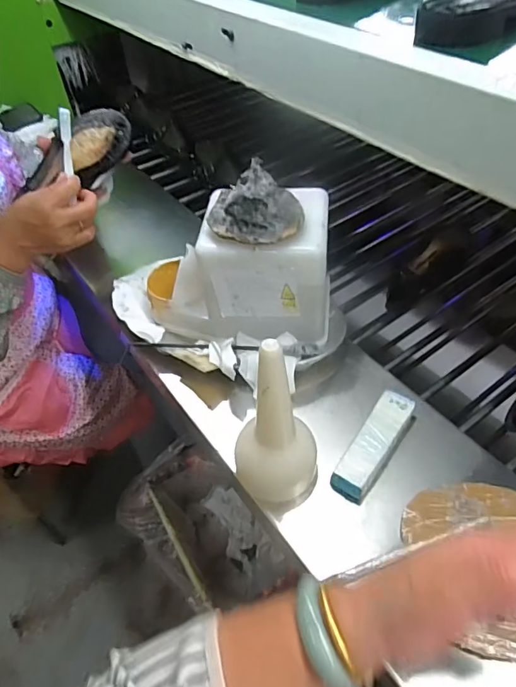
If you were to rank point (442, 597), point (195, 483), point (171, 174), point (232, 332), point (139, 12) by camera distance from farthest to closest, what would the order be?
point (171, 174) → point (195, 483) → point (139, 12) → point (232, 332) → point (442, 597)

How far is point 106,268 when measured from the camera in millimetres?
888

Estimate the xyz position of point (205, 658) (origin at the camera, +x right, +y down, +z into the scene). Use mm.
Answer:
(-34, 207, 314)

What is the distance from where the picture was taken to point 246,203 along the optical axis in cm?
52.6

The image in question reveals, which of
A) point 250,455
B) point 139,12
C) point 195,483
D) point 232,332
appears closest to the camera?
point 250,455

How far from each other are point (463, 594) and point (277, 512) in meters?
0.265

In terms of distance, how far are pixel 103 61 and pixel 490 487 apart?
1302 millimetres

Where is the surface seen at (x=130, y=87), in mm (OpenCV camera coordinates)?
(-341, -683, 1277)

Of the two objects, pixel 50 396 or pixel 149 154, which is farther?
pixel 149 154

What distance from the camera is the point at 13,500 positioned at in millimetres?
1147

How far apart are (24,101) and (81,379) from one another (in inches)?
29.61

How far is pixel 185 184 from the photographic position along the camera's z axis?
41.90 inches

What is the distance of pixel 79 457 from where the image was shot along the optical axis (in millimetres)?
1030

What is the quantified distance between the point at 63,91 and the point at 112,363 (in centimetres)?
75.3

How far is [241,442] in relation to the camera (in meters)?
0.516

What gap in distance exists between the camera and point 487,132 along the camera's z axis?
421 millimetres

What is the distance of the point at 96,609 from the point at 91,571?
0.087 meters

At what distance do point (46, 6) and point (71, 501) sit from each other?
1186 millimetres

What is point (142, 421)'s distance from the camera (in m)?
1.058

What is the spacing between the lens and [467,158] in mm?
435

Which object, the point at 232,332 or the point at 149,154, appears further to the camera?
the point at 149,154

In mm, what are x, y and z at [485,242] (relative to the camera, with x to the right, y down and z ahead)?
(411, -183, 865)

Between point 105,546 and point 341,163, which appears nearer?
point 341,163
